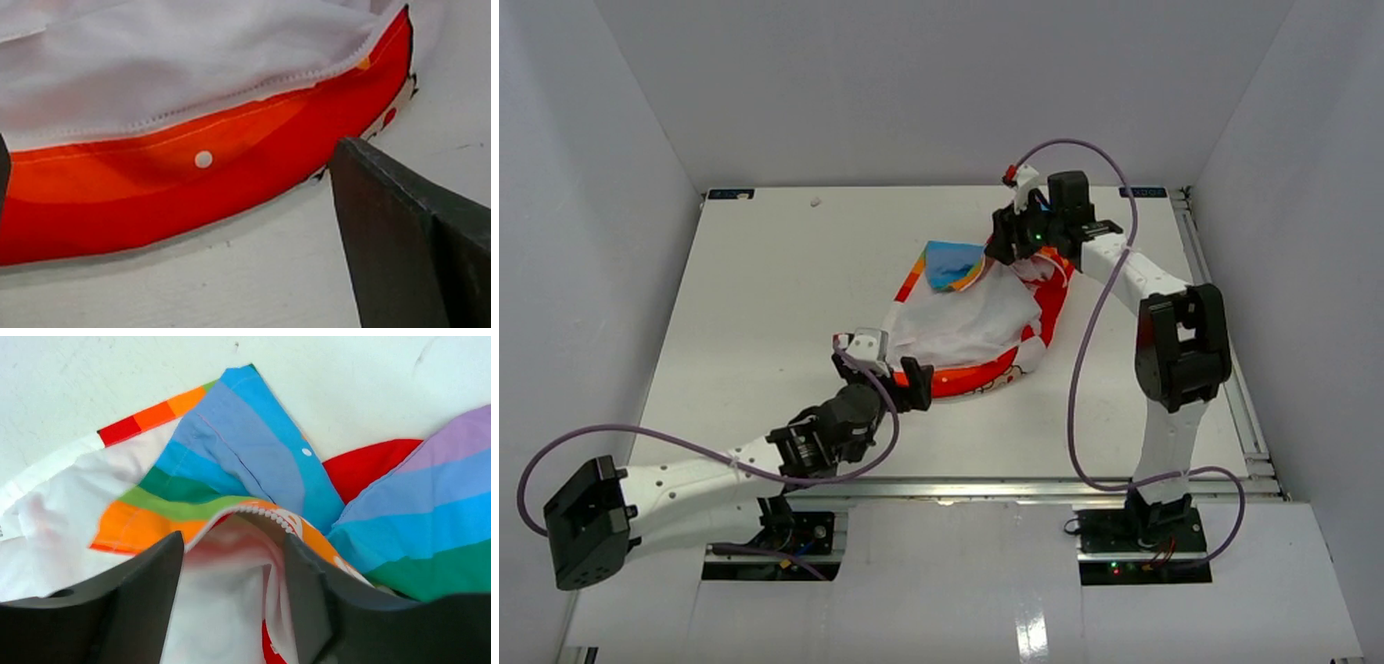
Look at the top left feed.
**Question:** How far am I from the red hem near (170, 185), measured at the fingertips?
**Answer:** 143 millimeters.

